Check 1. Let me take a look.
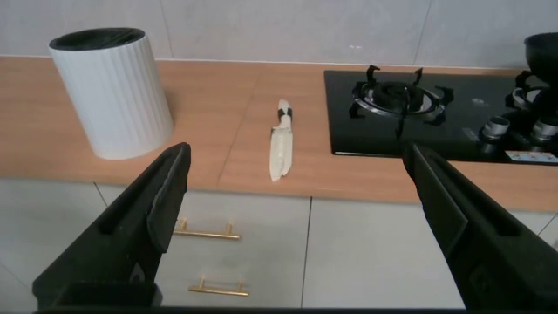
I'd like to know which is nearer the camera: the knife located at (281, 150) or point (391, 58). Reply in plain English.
The nearer to the camera, of the knife located at (281, 150) and point (391, 58), is the knife located at (281, 150).
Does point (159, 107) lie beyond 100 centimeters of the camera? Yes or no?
no
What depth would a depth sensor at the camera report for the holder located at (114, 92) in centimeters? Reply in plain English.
Seen from the camera, the holder located at (114, 92) lies at a depth of 44.5 centimeters.
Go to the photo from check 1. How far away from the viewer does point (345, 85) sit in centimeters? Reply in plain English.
The photo places point (345, 85) at a depth of 76.8 centimeters.
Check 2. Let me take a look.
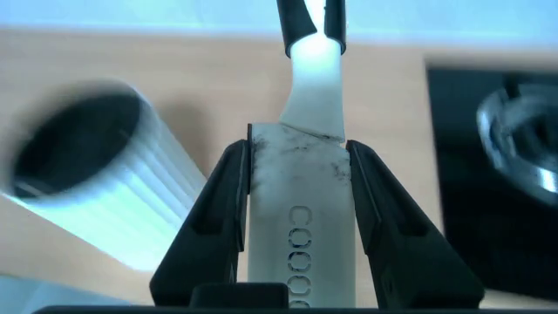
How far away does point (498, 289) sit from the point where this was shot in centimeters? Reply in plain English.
In this image, the depth of point (498, 289) is roughly 35.7 centimeters.
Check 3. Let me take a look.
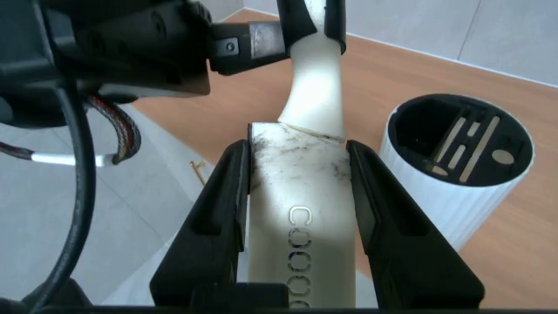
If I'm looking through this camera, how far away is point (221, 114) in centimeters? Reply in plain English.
From where the picture was taken, point (221, 114) is about 77.5 centimeters away.
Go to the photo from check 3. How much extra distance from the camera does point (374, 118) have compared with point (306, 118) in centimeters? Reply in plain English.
Behind point (306, 118), at a greater camera distance, sits point (374, 118), by 51.7 centimeters.
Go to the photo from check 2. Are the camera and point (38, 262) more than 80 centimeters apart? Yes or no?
no
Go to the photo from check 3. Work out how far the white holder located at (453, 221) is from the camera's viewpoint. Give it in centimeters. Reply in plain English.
Relative to the camera, the white holder located at (453, 221) sits at a depth of 31.7 centimeters.
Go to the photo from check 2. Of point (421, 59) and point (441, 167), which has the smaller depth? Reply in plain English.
Between point (421, 59) and point (441, 167), the one that comes first in depth is point (441, 167).
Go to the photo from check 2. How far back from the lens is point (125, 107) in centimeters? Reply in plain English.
Point (125, 107) sits 31.3 centimeters from the camera.
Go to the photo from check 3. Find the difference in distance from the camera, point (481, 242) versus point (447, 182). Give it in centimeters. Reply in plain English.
Measured from the camera, point (481, 242) sits behind point (447, 182) by 15.4 centimeters.
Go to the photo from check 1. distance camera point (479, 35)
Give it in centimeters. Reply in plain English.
Looking through the camera, point (479, 35) is about 84.3 centimeters away.
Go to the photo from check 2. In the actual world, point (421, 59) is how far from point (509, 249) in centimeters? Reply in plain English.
A straight line from point (421, 59) to point (509, 249) would be 39.7 centimeters long.
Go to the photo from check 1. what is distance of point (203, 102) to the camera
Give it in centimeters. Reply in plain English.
From the look of it, point (203, 102) is 71.1 centimeters from the camera.
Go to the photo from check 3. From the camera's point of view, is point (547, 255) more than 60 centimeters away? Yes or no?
no
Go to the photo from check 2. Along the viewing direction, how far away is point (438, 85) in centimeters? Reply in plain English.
The z-distance from the camera to point (438, 85) is 56.6 centimeters.
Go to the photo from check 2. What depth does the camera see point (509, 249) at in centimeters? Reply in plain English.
Point (509, 249) is at a depth of 38.2 centimeters.
